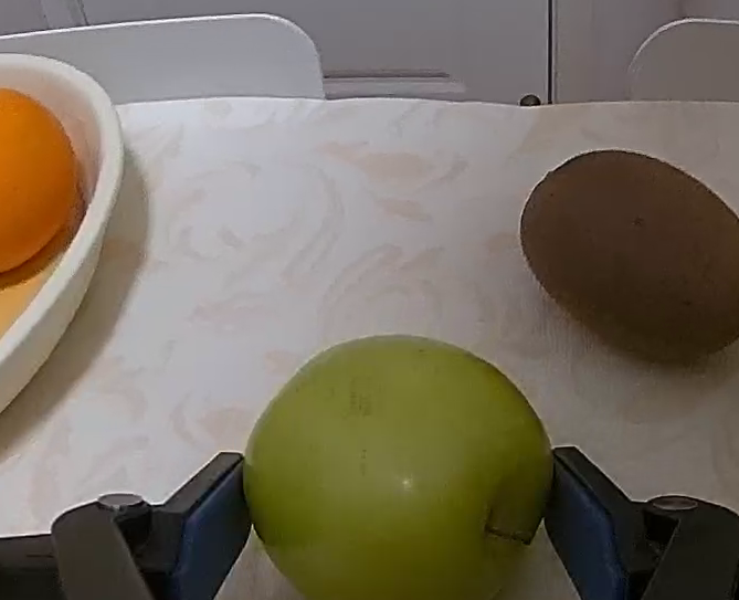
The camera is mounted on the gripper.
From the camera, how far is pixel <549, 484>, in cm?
Approximately 13 centimetres.

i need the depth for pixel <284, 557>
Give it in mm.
Approximately 132 millimetres.

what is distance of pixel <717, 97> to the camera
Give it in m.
Approximately 0.25 metres.

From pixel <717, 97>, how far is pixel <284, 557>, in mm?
Approximately 206 millimetres.

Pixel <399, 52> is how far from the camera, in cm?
Approximately 125 centimetres.

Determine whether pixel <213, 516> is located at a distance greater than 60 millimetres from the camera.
Yep.

